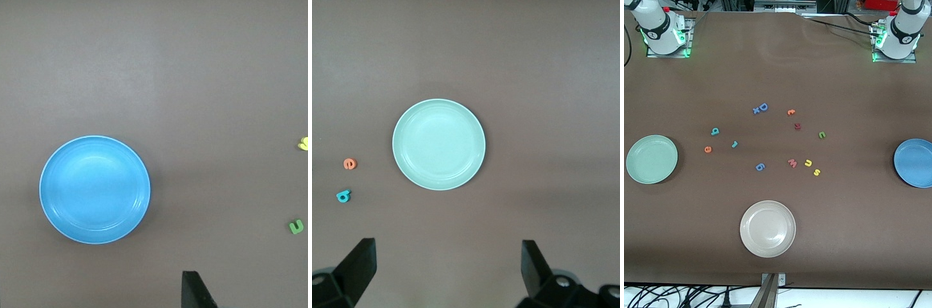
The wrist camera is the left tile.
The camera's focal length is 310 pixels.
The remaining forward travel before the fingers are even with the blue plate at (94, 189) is 40.9 centimeters.
